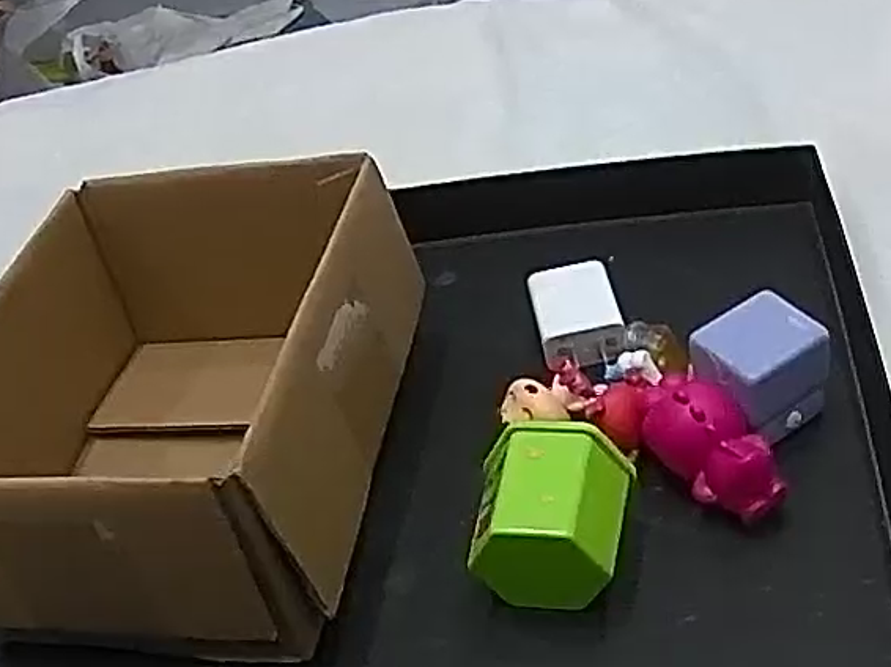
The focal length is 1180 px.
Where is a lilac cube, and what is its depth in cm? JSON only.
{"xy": [761, 346], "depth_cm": 43.2}
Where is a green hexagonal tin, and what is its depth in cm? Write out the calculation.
Pixel: (551, 512)
Endpoints: (533, 609), (570, 419)
Apparent size = sqrt((570 - 533)^2 + (609 - 419)^2) = 194 px
Real size: about 6.8 cm
Distance from the camera = focal length * real size / apparent size = 1180 * 6.8 / 194 = 41.4 cm
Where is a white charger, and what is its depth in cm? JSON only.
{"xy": [575, 312], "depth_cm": 50.5}
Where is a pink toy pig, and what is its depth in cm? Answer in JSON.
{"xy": [713, 438], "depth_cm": 42.2}
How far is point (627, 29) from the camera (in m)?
0.706
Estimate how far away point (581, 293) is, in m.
0.511
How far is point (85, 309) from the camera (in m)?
0.528
